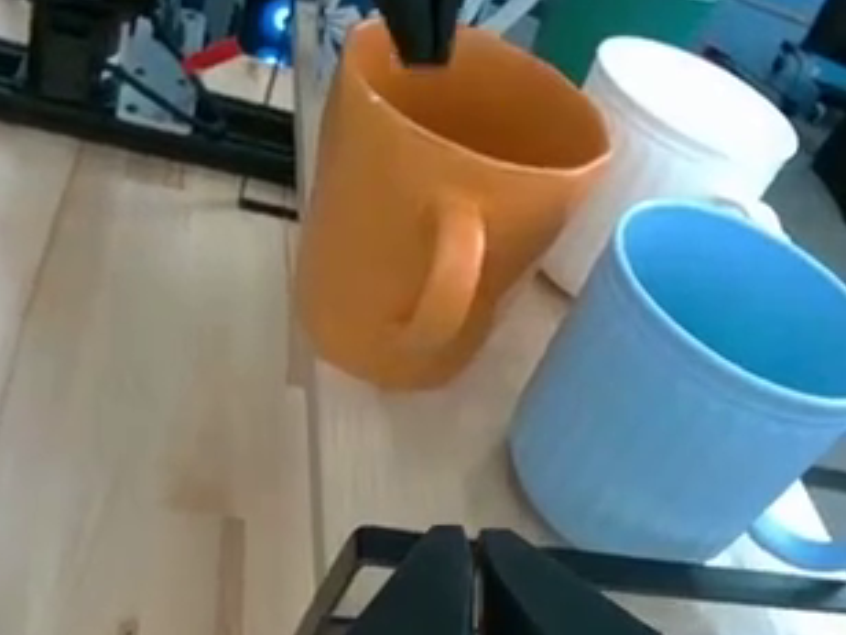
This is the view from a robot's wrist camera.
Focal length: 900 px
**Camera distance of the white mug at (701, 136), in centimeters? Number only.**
32.2

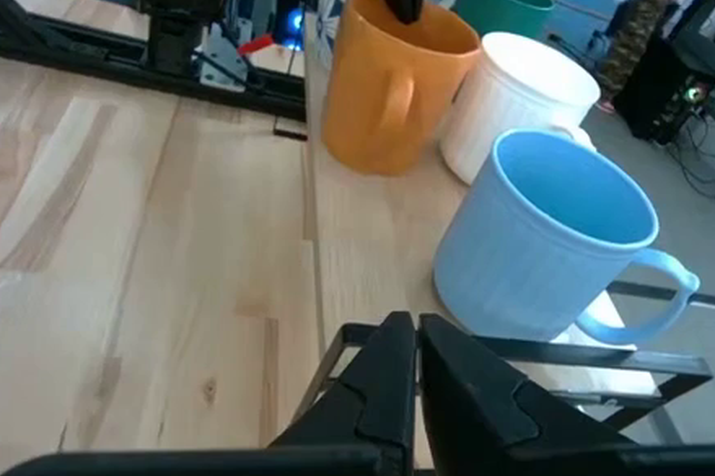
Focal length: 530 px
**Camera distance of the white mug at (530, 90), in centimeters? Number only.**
32.2

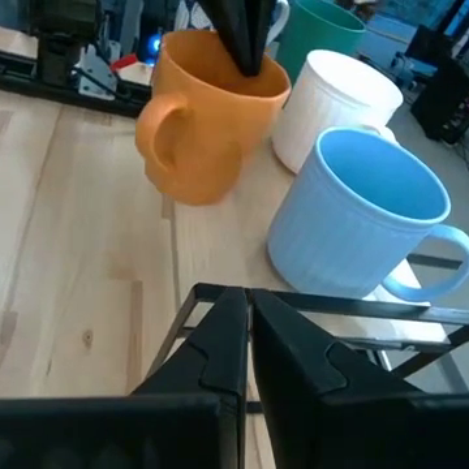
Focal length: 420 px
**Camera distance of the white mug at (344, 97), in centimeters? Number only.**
31.8

